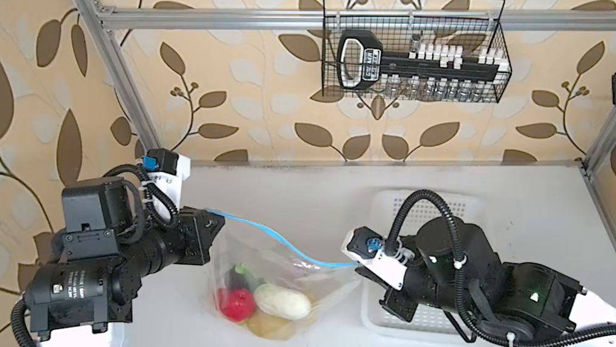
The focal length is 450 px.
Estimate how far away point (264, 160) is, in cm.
125.7
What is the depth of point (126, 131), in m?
1.11
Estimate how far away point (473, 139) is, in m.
1.20
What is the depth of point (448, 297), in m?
0.49
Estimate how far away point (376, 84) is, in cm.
88.2
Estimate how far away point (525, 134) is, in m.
1.19
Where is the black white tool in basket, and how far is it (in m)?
(362, 65), 0.857 m
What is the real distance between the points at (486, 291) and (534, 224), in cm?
69.6
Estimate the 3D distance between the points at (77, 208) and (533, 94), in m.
1.00
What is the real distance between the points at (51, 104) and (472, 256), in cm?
80.0
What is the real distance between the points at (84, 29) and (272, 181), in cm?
53.6
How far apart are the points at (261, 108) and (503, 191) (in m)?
0.69
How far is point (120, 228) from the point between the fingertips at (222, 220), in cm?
18.8
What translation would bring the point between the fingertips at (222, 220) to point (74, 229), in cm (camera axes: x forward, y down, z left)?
-20.8, 0.5, 8.9
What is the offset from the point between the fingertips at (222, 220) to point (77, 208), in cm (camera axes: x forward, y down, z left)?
-21.1, -1.6, 8.4
